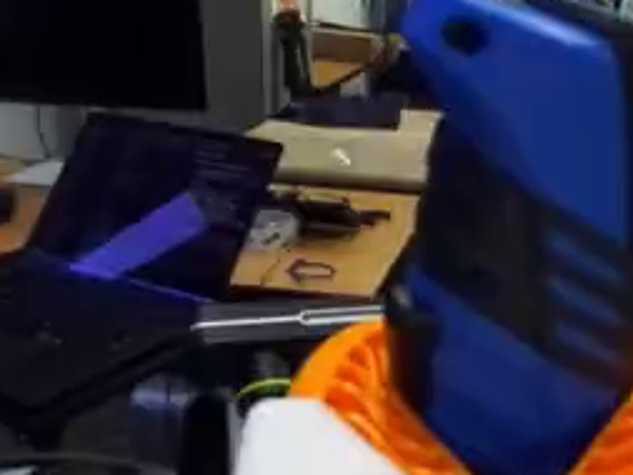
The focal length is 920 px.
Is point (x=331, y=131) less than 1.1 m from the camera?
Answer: No.
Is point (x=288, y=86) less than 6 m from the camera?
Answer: Yes.
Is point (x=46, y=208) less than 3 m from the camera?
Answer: Yes.
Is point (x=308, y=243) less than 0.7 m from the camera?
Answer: No.
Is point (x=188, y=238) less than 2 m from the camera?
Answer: Yes.
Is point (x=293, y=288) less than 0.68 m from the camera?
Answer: No.
